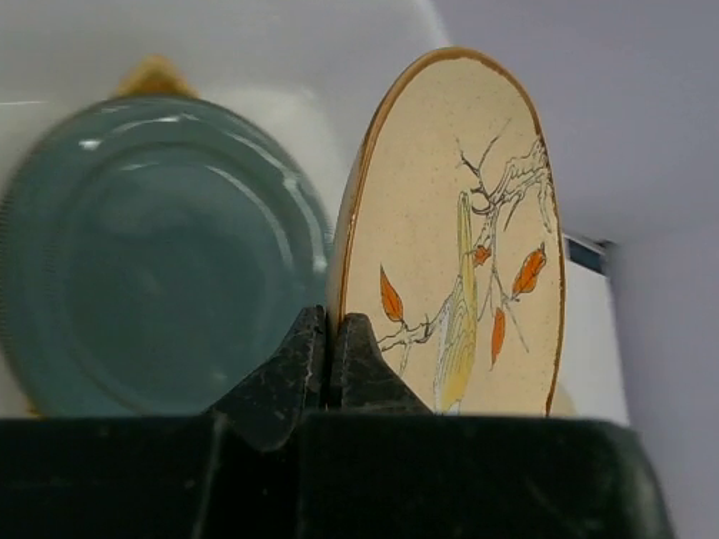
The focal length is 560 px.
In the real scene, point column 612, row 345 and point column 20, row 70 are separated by 29 in, point to point.
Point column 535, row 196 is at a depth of 10 in.
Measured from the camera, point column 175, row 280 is 12 in away.
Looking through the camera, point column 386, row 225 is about 7 in away.
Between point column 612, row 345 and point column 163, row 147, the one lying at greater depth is point column 612, row 345.
